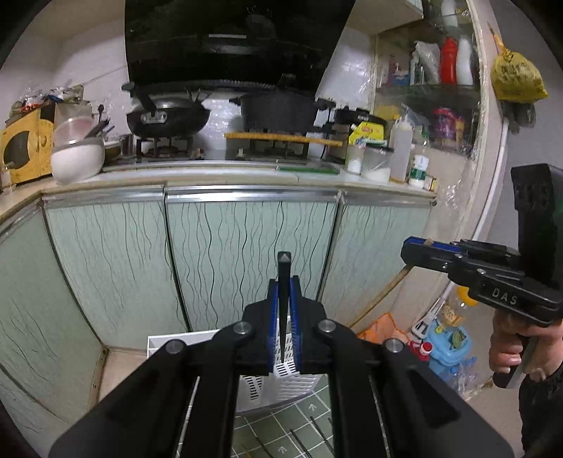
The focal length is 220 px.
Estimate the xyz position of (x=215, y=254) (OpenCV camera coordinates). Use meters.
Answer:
(-0.175, 0.055, 0.555)

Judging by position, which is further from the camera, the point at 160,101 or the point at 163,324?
the point at 163,324

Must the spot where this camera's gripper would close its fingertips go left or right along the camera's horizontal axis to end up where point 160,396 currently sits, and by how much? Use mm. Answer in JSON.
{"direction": "left", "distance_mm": 35}

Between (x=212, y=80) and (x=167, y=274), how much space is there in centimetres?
82.6

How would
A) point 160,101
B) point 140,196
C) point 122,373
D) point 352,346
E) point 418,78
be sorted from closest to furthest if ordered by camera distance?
point 352,346 < point 140,196 < point 160,101 < point 122,373 < point 418,78

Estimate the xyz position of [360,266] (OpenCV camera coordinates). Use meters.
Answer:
(0.266, 0.110, 0.687)

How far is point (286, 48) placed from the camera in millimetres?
650

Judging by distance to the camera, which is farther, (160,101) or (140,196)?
(160,101)

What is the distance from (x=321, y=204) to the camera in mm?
564

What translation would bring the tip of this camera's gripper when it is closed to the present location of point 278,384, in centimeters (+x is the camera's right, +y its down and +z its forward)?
(-0.4, 17.4, 11.6)

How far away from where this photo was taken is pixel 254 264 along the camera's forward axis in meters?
0.60

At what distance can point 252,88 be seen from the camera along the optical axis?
2.711 feet

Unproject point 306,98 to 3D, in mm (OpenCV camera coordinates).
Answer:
(87, -462, 636)

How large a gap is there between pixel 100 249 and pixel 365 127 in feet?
3.38

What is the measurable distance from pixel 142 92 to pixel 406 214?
0.86m

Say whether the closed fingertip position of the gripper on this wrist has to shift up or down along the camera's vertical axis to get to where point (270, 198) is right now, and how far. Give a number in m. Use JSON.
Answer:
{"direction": "up", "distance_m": 0.120}

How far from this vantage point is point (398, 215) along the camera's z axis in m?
0.64

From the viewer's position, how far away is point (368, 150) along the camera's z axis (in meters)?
0.62

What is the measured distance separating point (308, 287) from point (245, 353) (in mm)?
638

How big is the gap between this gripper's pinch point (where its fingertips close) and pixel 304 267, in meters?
0.52

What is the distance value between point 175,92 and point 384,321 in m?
1.35

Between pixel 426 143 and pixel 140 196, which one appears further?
pixel 426 143

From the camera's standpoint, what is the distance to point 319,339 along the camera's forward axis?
7.4 centimetres

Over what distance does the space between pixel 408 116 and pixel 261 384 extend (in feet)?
3.71

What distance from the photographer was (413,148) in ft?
2.22

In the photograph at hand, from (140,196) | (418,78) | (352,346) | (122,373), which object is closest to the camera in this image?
(352,346)

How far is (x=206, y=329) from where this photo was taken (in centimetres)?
66.9
